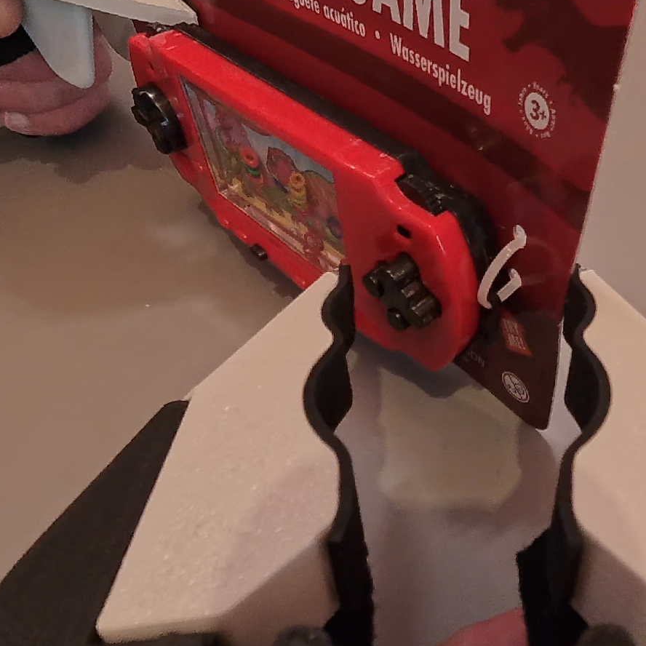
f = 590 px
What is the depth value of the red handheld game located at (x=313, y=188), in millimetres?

The red handheld game located at (x=313, y=188) sits about 160 millimetres away.

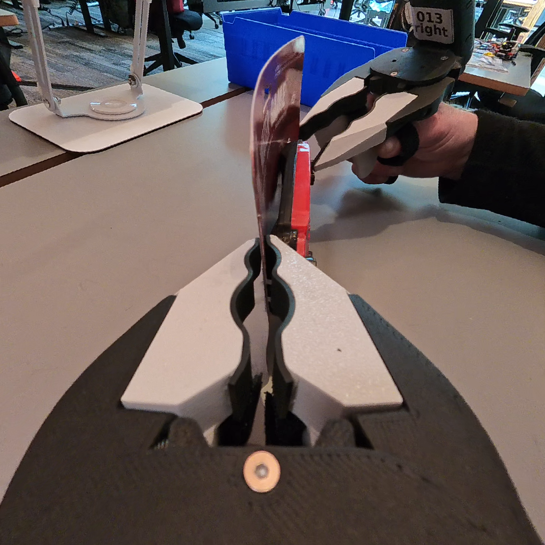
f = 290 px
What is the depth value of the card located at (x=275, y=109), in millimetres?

The card located at (x=275, y=109) sits about 144 millimetres away.

